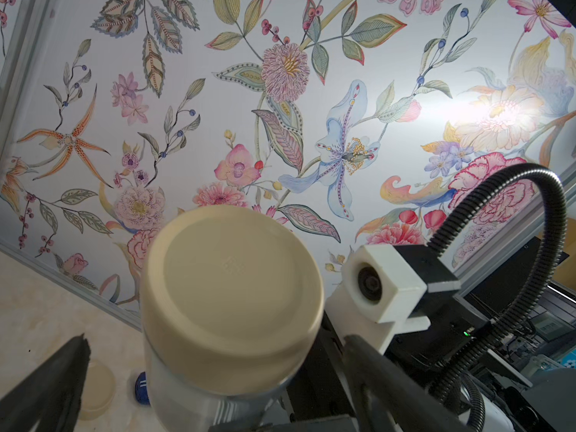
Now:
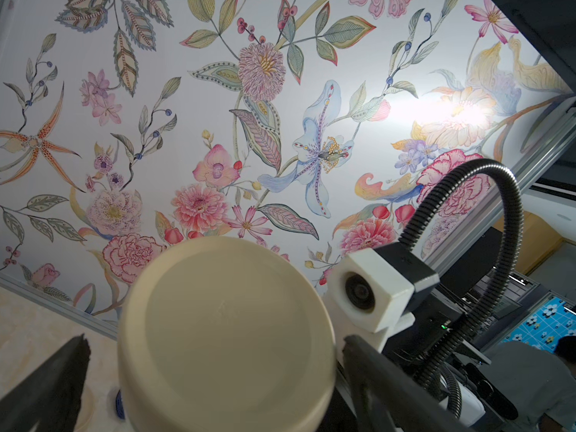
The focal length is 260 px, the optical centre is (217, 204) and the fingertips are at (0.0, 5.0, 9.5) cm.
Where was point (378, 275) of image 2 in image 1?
[389, 268]
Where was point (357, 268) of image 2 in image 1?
[370, 259]
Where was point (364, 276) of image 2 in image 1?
[375, 267]
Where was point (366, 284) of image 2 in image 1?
[376, 275]
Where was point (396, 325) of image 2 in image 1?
[405, 322]
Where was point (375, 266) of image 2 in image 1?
[388, 260]
